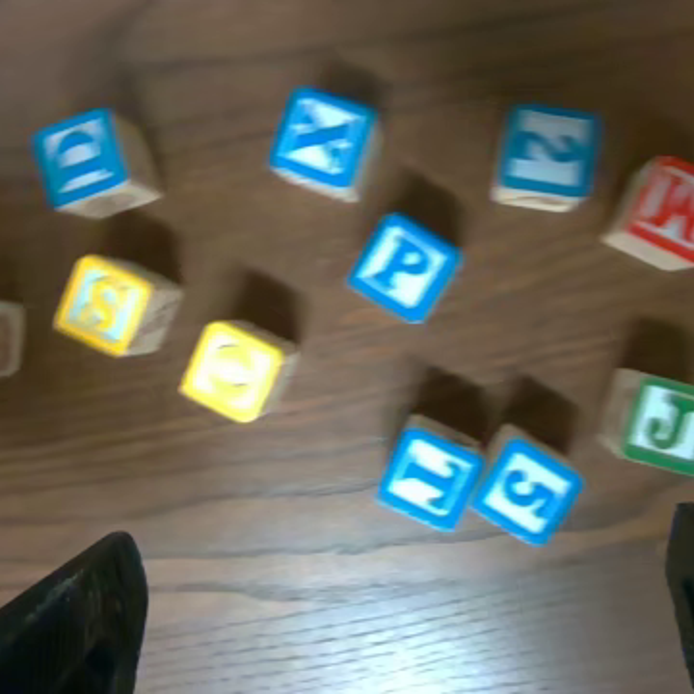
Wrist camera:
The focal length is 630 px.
If the red-lettered wooden cube located at column 677, row 205 is towed to the right on screen, is it being pulled toward the blue cube located at column 407, row 263? no
For someone facing the camera, would it be right to tell them the yellow cube located at column 241, row 363 is on their left compared to the blue cube located at column 407, row 263? no
If you removed whichever of the green block located at column 673, row 423 or the yellow cube located at column 241, row 363 is further right in the image, which would remain? the yellow cube
